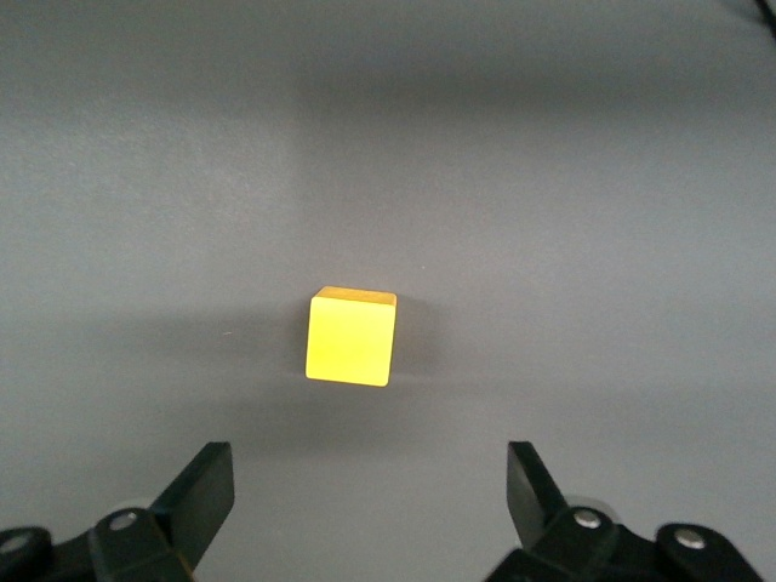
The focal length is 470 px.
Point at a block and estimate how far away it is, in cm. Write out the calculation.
Location: (352, 340)
Opposite edges: (309, 331), (393, 341)
Apparent size = √((393 − 309)² + (341 − 331)²) = 85 px
Real size ≈ 4.9 cm
Depth = focal length × real size / apparent size = 470 × 4.9 / 85 = 27.1 cm
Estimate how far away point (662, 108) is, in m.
0.306
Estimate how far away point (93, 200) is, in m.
0.314
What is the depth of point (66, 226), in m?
0.317
